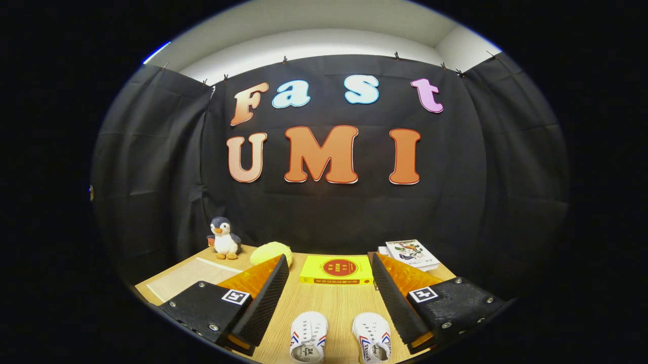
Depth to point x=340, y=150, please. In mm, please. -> The estimated depth of point x=340, y=150 from the camera is 752 millimeters.
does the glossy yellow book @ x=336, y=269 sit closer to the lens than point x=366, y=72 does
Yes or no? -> yes
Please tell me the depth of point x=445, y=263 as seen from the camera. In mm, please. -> The depth of point x=445, y=263 is 697 millimeters.
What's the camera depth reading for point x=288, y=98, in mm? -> From where the picture was taken, point x=288, y=98 is about 767 millimeters away.
